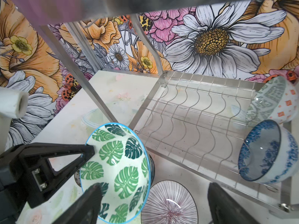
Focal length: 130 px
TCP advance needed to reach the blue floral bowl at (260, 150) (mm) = 155
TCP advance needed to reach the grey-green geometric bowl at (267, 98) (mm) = 244
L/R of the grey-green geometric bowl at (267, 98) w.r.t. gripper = right
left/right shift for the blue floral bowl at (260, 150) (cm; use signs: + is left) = -24
